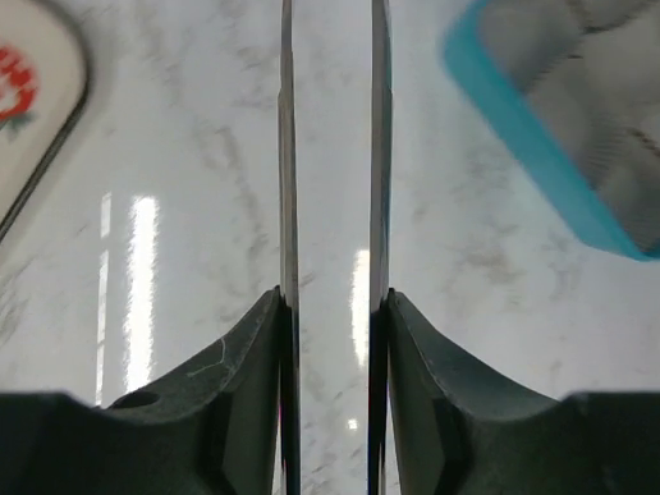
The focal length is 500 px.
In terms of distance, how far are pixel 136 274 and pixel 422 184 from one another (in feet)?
0.643

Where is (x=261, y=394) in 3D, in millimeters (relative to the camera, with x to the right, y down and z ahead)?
(-13, 29, 98)

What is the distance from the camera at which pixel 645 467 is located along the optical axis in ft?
0.102

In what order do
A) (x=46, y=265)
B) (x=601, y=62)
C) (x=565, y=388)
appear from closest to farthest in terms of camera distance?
1. (x=601, y=62)
2. (x=46, y=265)
3. (x=565, y=388)

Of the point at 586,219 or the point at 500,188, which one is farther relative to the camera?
the point at 500,188

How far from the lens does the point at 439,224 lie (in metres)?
0.330

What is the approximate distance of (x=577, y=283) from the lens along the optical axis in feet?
1.113

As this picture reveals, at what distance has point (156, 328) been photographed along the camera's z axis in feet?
1.099

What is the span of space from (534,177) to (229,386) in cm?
29.1

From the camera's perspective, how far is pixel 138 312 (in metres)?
0.333

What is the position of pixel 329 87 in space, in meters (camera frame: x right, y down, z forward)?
(0.000, -0.101, 0.314)

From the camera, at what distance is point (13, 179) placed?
0.313m

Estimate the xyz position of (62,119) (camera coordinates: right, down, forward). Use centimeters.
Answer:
(-16.5, -7.9, 30.8)

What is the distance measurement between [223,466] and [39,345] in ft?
1.058

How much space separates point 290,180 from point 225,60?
0.278 ft

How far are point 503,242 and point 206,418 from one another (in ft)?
0.992

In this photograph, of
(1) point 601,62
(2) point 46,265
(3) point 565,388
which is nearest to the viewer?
(1) point 601,62

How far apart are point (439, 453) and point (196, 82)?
0.295m

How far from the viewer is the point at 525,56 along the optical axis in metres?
0.304

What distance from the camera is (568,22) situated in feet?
0.954

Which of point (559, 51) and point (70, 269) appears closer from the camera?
point (559, 51)

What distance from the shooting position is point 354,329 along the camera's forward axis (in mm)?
339

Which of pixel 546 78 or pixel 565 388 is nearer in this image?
pixel 546 78
